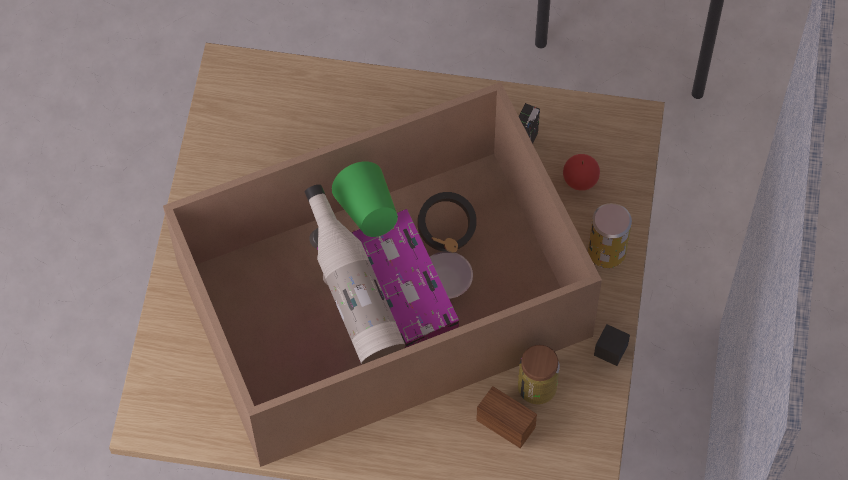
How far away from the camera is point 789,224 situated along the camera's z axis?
3312mm

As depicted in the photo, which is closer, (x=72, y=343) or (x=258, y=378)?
(x=258, y=378)

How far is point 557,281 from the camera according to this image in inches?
142.28

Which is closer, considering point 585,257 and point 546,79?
point 585,257

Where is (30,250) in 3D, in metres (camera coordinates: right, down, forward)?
(-0.867, 0.023, 4.661)

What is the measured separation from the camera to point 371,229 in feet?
11.297

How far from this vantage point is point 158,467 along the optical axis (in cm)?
442.8

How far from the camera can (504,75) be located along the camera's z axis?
4857 millimetres

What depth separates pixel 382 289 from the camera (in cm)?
343.5

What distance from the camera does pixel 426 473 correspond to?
3461 mm

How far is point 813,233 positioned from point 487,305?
69.4cm

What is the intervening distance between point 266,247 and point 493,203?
0.401 meters

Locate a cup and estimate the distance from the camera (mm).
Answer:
(366, 198), 3431 mm

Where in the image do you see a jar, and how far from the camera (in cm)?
(538, 374), 341.9 cm

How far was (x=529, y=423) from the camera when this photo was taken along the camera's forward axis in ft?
11.272

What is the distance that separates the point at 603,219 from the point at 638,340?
1063mm

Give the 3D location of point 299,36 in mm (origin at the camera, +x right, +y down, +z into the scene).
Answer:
(-289, -472, 4908)

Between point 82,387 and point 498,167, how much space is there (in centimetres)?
125.2
